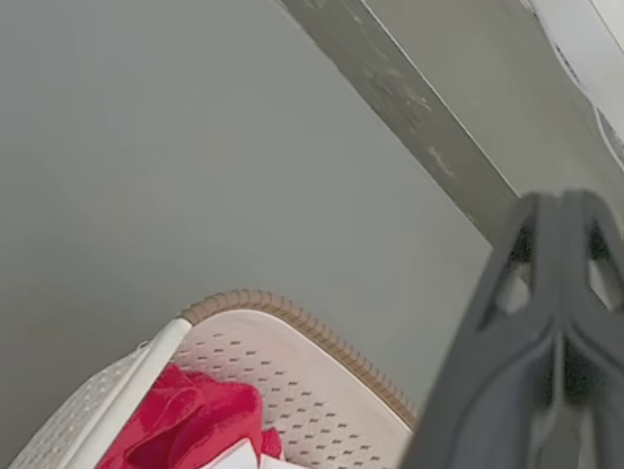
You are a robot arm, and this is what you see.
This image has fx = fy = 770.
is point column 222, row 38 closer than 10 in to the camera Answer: no
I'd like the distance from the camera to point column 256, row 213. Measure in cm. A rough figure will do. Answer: It's 68 cm away.
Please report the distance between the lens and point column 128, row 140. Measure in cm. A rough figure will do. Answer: Its depth is about 62 cm.
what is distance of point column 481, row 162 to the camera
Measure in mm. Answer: Its depth is about 819 mm.
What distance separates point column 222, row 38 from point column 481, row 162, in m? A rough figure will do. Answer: Approximately 0.29 m.
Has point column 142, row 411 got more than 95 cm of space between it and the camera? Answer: no
